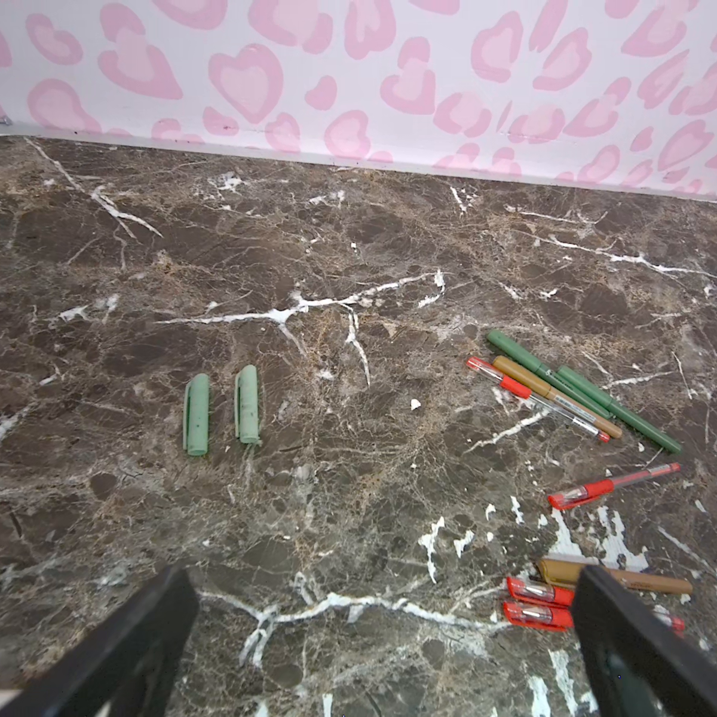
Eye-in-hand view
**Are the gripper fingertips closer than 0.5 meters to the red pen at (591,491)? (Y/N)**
Y.

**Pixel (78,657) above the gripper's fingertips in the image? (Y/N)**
N.

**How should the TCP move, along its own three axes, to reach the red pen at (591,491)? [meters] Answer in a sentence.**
The hand-frame displacement from the fingertips to the red pen at (591,491) is 0.181 meters right, 0.165 meters down and 0.197 meters forward.

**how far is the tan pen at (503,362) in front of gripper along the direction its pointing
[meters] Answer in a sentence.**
The tan pen at (503,362) lies ahead of the gripper tips, along the gripper axis, by 0.280 meters.

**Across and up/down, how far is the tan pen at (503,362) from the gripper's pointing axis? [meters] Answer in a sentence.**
The alignment correction needed for the tan pen at (503,362) in the end effector's frame is 0.118 meters right and 0.091 meters down.

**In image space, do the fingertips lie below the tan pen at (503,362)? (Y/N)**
Y.

